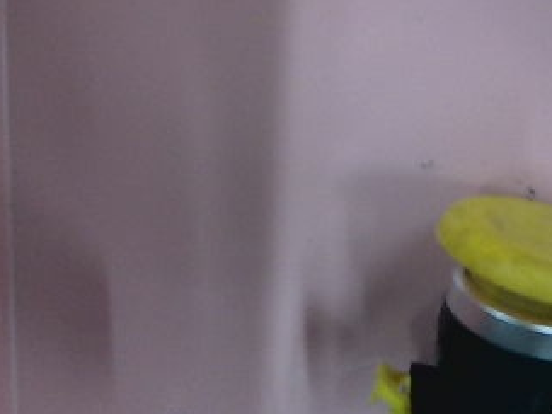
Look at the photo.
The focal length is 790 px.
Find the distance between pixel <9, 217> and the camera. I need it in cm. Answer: Close to 17.2 centimetres.
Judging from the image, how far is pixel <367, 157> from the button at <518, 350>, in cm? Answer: I get 4.9 centimetres.
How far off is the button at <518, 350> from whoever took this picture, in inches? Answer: Estimated at 5.3 inches.
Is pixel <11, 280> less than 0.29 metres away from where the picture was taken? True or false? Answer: true
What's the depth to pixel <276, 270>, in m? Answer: Roughly 0.169 metres from the viewpoint.
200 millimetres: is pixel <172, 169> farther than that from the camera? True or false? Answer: false
